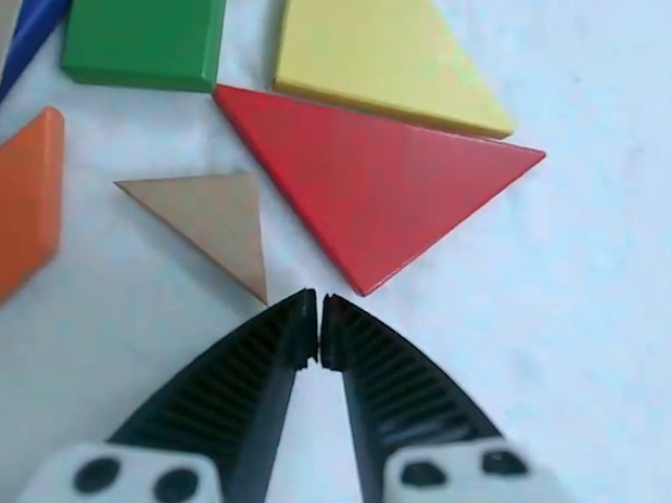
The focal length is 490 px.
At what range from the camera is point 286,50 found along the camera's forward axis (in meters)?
0.133

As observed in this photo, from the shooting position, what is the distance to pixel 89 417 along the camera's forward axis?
126 mm

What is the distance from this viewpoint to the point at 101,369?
0.128 meters

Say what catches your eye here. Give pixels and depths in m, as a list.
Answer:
- green square (148, 39): 0.124 m
- red triangle (370, 180): 0.139 m
- tan triangle (206, 218): 0.130 m

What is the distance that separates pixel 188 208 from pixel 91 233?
1.03 inches

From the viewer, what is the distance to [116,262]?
5.12 inches

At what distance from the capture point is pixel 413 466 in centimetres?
7.6

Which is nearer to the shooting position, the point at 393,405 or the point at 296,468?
the point at 393,405

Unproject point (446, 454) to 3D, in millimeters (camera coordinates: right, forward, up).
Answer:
(17, 77, -31)

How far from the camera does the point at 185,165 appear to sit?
0.134m

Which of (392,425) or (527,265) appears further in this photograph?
(527,265)

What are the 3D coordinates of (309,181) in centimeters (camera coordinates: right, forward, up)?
(-0.7, 13.5, 1.9)

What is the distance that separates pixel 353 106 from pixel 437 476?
0.329ft

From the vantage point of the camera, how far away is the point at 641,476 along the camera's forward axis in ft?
0.509

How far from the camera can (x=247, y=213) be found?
13.3 centimetres

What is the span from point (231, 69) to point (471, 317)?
0.098 metres

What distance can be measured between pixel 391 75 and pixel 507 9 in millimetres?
45
